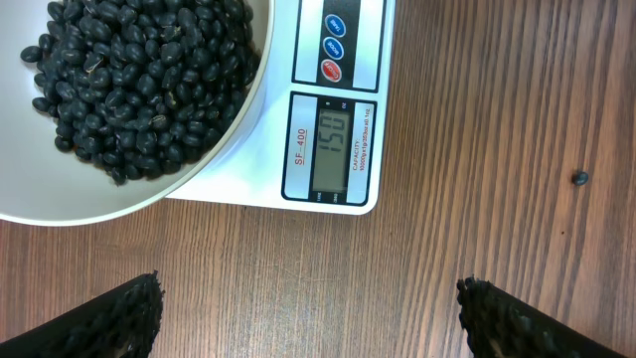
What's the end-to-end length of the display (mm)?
Roughly 51 millimetres.
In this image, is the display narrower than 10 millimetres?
No.
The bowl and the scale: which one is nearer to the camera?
The bowl.
